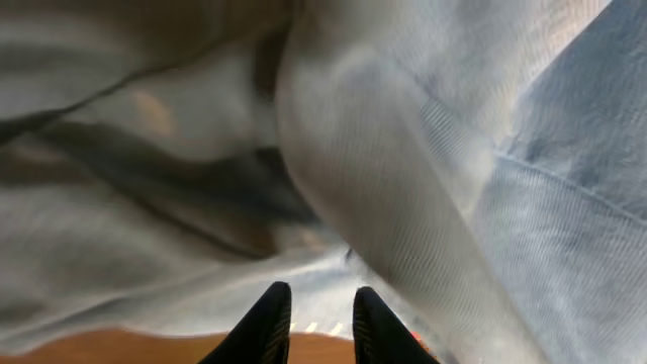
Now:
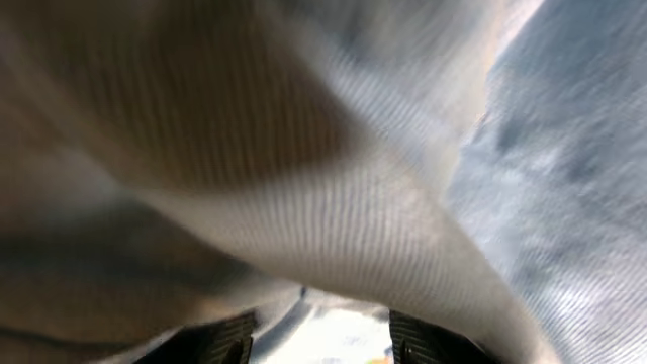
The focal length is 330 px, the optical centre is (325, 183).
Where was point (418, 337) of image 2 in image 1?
on the gripper
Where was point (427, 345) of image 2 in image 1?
on the gripper
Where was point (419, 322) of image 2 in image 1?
on the gripper
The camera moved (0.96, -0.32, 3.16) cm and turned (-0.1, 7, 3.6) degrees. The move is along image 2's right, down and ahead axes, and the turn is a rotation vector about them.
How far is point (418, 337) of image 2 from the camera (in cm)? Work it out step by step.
In image 1: it moves with the camera, so can't triangulate
Estimated depth ≈ 7.0 cm
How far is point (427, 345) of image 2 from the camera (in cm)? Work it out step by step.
In image 1: it moves with the camera, so can't triangulate
Estimated depth ≈ 6.5 cm
